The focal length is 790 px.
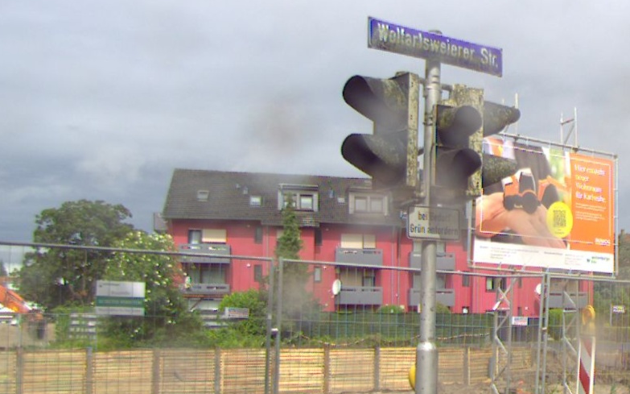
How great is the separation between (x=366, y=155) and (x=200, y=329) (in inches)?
1652

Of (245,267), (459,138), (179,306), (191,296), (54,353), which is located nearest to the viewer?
(459,138)

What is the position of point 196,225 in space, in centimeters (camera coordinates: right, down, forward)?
(-850, 215, 6201)

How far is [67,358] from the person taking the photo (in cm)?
4046

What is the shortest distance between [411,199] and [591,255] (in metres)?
8.37

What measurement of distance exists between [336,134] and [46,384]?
1490 inches

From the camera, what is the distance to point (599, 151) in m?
13.3

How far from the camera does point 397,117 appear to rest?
572 centimetres

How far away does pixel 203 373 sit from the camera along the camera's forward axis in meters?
42.4

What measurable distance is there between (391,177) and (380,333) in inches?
1686

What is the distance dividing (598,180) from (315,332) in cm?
3451

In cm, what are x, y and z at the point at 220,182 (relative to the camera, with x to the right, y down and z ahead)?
(-702, -99, 6503)

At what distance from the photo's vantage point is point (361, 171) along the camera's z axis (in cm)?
554

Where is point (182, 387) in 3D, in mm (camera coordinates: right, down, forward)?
(-6734, 9372, 41935)

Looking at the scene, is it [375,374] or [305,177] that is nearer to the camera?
[375,374]

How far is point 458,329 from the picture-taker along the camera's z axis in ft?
163

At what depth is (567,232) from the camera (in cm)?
1291

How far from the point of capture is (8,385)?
39706mm

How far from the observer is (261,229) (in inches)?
2392

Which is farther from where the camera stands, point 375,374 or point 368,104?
point 375,374

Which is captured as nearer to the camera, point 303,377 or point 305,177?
point 303,377

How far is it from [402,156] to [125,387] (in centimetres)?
3819

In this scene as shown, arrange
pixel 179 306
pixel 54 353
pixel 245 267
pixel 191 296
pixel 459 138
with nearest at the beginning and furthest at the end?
pixel 459 138 < pixel 54 353 < pixel 179 306 < pixel 191 296 < pixel 245 267
